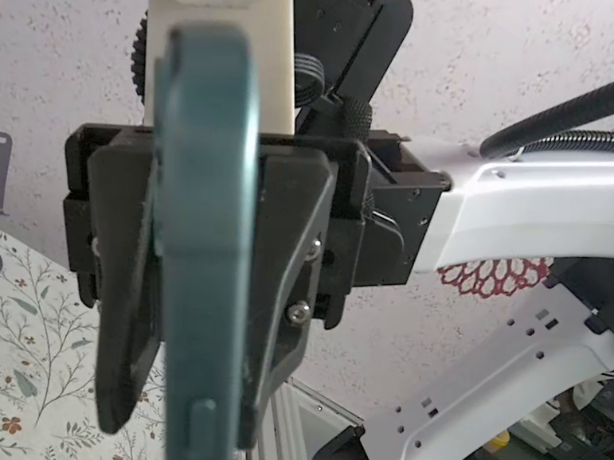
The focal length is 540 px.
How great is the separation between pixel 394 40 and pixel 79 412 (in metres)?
0.408

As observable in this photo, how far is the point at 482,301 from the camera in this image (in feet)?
2.679

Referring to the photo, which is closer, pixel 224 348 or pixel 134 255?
pixel 224 348

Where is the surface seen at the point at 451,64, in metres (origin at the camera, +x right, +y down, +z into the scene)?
(0.150, -0.167, 0.682)

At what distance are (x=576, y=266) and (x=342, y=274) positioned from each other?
29.3 cm

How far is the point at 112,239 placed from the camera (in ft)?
0.441

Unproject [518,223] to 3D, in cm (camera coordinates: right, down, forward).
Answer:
(11.3, 0.0, 33.5)

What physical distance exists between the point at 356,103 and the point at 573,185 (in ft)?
0.476

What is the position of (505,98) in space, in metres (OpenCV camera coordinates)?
(0.216, -0.134, 0.707)

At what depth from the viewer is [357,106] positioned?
267 millimetres

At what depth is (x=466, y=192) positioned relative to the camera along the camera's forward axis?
1.005 feet

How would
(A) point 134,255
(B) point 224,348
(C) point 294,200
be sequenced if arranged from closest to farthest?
(B) point 224,348 < (A) point 134,255 < (C) point 294,200

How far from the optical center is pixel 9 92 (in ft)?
2.020

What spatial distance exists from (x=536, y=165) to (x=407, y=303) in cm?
47.9

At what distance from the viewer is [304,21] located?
228 millimetres

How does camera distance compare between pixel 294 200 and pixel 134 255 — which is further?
pixel 294 200

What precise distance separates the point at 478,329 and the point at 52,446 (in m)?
0.623

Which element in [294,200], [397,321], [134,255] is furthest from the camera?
[397,321]

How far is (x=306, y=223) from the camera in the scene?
15.1 centimetres

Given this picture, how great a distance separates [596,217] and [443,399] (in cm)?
17.5

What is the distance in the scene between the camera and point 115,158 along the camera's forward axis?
15.5 centimetres

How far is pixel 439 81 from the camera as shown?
688 millimetres

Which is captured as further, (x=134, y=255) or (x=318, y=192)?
(x=318, y=192)
